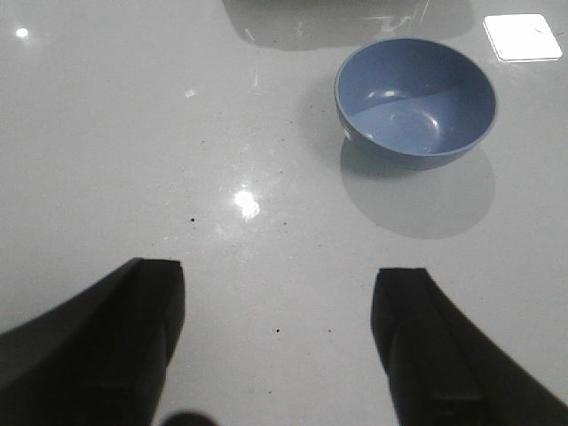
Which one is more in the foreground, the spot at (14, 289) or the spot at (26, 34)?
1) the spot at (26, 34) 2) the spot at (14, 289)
2) the spot at (14, 289)
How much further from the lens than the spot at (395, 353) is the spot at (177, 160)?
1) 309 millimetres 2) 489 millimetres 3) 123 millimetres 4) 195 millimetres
1) 309 millimetres
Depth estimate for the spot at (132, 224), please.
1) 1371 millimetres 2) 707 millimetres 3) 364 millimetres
3) 364 millimetres
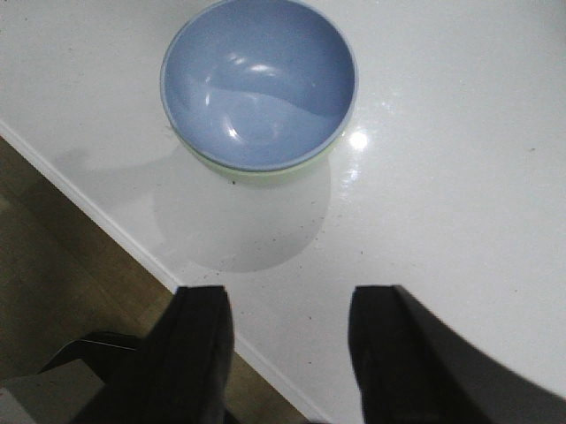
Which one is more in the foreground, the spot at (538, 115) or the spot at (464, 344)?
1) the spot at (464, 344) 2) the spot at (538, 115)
1) the spot at (464, 344)
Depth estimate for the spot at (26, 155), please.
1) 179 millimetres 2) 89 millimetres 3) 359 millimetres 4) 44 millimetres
3) 359 millimetres
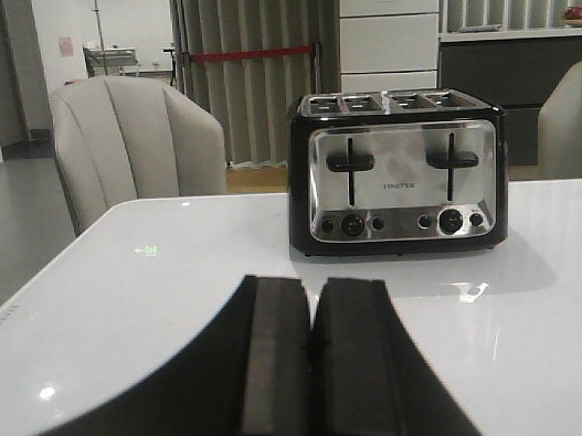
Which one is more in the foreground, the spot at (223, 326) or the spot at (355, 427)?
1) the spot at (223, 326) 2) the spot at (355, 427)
2) the spot at (355, 427)
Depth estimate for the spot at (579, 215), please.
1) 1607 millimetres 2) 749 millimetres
2) 749 millimetres
